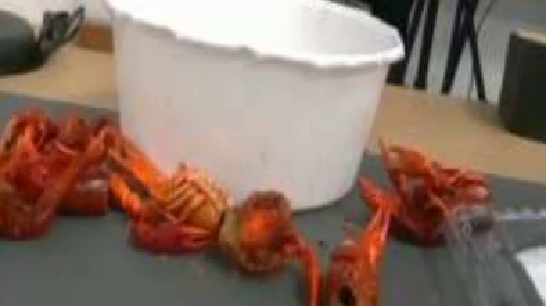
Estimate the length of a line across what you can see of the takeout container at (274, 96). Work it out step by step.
Real size ≈ 18.1 cm
Edge pixels: (117, 60), (372, 119)
Apparent size = √((372 − 117)² + (119 − 60)²) = 262 px
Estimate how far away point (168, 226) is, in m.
0.41
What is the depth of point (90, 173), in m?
0.43
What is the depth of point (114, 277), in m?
0.38
